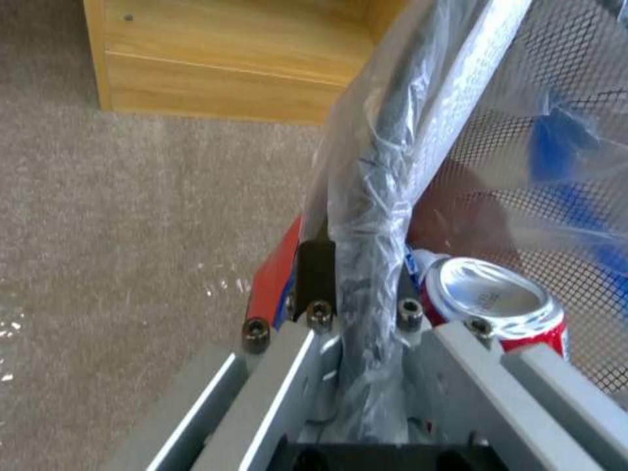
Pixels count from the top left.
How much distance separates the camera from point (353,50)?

68.4 centimetres

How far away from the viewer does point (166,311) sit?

43.1 centimetres

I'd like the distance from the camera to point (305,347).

8.7 centimetres

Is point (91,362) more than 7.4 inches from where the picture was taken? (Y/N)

Y

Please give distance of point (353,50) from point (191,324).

52.6 centimetres

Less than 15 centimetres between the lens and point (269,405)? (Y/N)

Y

